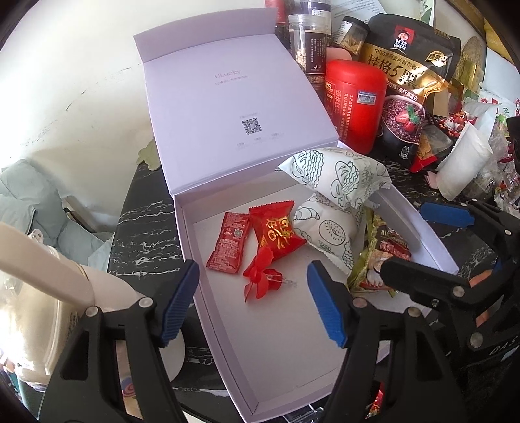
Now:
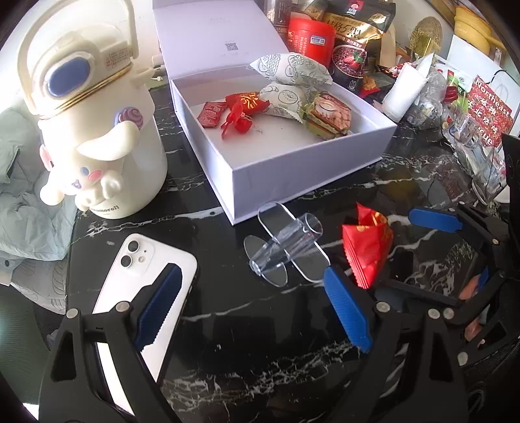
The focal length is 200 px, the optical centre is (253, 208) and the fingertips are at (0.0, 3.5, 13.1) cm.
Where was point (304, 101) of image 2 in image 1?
[353, 238]
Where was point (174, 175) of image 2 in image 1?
[194, 343]
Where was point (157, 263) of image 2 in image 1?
out of view
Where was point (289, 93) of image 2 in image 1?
[334, 226]
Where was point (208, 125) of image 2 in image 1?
[227, 271]
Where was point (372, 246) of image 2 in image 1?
out of view
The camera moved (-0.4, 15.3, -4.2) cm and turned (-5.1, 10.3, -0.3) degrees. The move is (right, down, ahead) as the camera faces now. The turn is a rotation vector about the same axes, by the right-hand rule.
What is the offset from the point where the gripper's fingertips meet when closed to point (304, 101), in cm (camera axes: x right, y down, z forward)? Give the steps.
Match in image 1: (353, 238)
Lens distortion: too large to triangulate
Depth ≈ 22.9 cm
Right of the camera ≈ 6.6 cm
Down from the camera ≈ -14.0 cm
Offset = (right, down, depth) − fingertips = (6.6, -14.0, 22.9) − (0.0, 3.5, 13.1) = (6.6, -17.5, 9.8) cm
Is that point where the fingertips would close? no
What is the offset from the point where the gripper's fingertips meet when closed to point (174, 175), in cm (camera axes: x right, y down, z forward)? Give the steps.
Match in image 1: (194, 343)
Lens distortion: too large to triangulate
Depth ≈ 19.7 cm
Right of the camera ≈ -8.3 cm
Down from the camera ≈ -3.4 cm
Offset = (right, down, depth) − fingertips = (-8.3, -3.4, 19.7) − (0.0, 3.5, 13.1) = (-8.3, -6.9, 6.6) cm
Is that point where the fingertips would close? no
